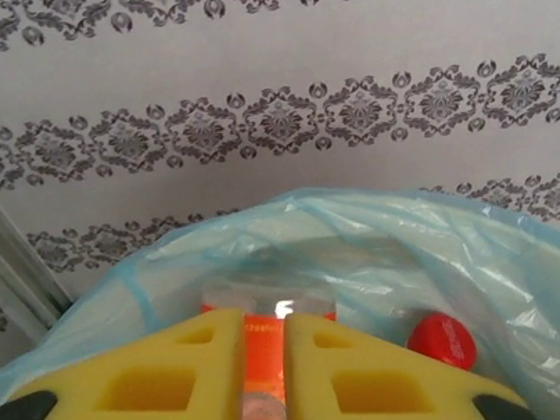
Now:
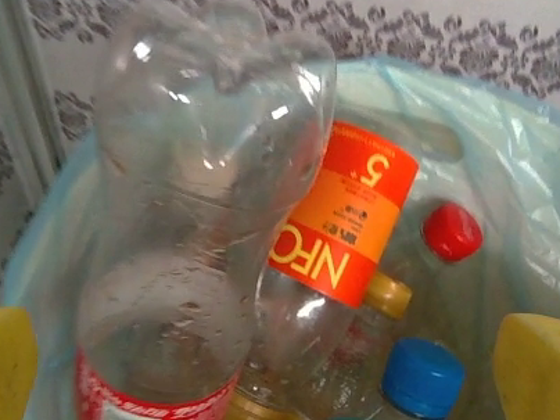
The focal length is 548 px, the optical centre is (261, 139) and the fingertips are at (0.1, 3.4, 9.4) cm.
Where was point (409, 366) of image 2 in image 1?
out of view
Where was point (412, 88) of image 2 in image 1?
[342, 213]
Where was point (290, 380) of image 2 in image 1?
out of view
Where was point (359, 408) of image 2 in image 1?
out of view
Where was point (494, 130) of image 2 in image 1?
[444, 240]
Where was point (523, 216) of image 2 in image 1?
[504, 323]
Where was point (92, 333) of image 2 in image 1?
out of view
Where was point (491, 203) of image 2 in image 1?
[468, 309]
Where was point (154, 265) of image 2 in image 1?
out of view
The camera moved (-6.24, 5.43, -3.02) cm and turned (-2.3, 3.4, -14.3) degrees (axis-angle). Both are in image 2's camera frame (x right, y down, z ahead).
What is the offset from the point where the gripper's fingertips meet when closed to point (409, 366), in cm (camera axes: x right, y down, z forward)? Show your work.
Same point in image 1: out of view, so can't triangulate
Depth ≈ 22.5 cm
Right of the camera = (x - centre x) × depth / focal length = (409 - 261) × 22.5 / 548 = 6.1 cm
Down from the camera = (y - centre y) × depth / focal length = (366 - 139) × 22.5 / 548 = 9.3 cm
From the fingertips = (right, down, depth) - fingertips = (6.1, 9.3, 22.5) - (0.1, 3.4, 9.4) = (6.0, 5.9, 13.1) cm
If I closed now, would that point be between the fingertips? no
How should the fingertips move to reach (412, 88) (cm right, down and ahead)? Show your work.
Same point in image 1: (342, 213)
Lens distortion: small
Without the rotation = (342, 213) rotated by (2.3, -3.4, 14.3) degrees = (291, 204)
Parallax in x = 291 - 412 = -121 px
Pixels from centre = 291 - 261 = 30 px
Depth = (focal length × move right - pixels from centre × move ahead) / parallax = (548 × (-6.24) - 30 × (-3.02)) / (-121) = (-3419.52 - (-90.6)) / (-121) = -3328.92 / (-121) = 27.5 cm
Right of the camera = (x - centre x) × depth / focal length = (412 - 261) × 27.5 / 548 = 7.6 cm
Down from the camera = (y - centre y) × depth / focal length = (88 - 139) × 27.5 / 548 = -2.6 cm
From the fingertips = (right, down, depth) - fingertips = (7.6, -2.6, 27.5) - (0.1, 3.4, 9.4) = (7.5, -6.0, 18.1) cm
If I closed now, would that point be between the fingertips? no
